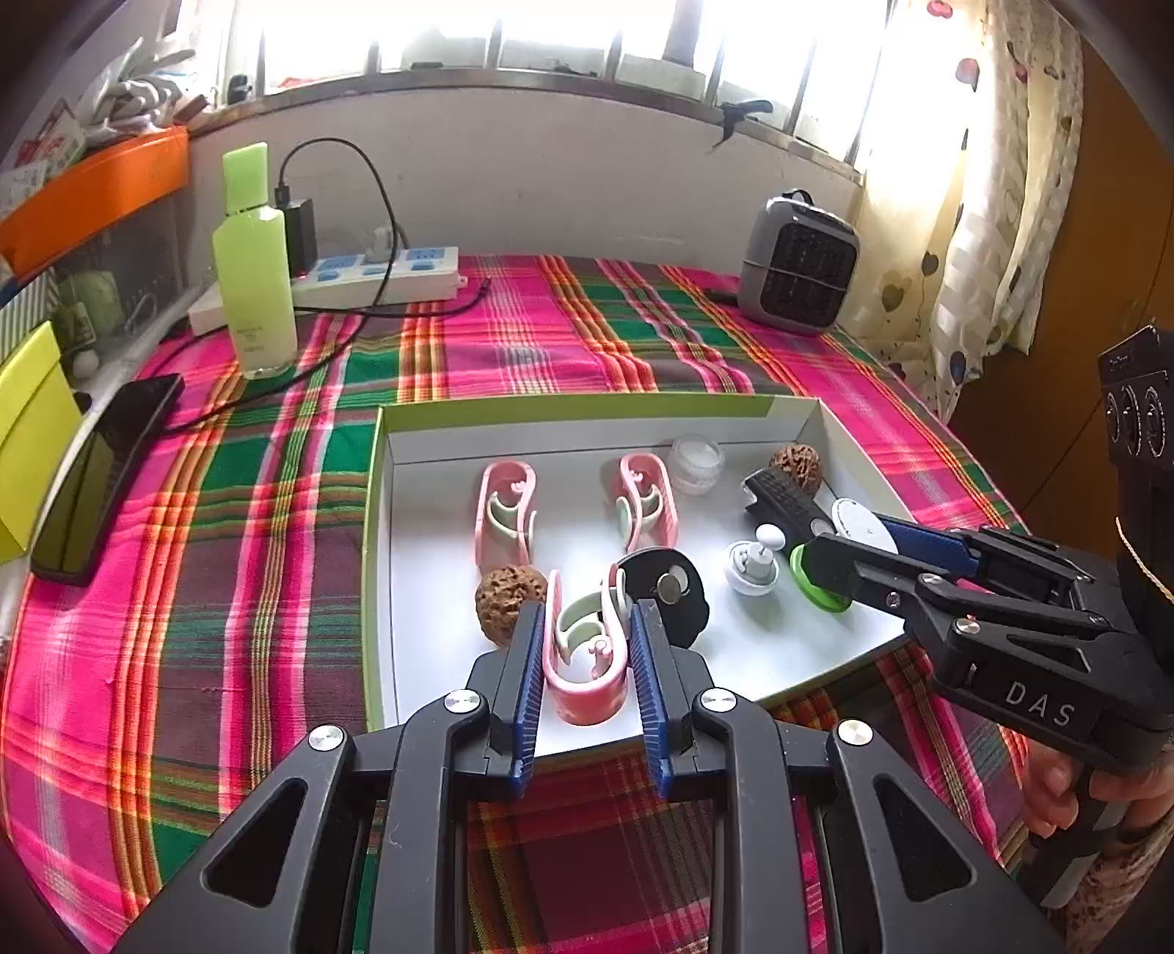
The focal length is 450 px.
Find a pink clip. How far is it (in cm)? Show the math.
Pixel: (646, 505)
Opposite edges: (616, 505), (672, 497)
Apparent size = √((672 - 616)² + (505 - 497)²) = 57 px
Physical size ≈ 2.5 cm
Depth = focal length × physical size / apparent size = 450 × 2.5 / 57 = 19.7 cm
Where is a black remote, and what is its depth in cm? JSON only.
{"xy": [780, 501], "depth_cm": 19.3}
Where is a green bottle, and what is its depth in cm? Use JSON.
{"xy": [250, 256], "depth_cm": 18.0}
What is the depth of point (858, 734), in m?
0.062
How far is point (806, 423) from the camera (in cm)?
25.3
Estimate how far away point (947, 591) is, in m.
0.092
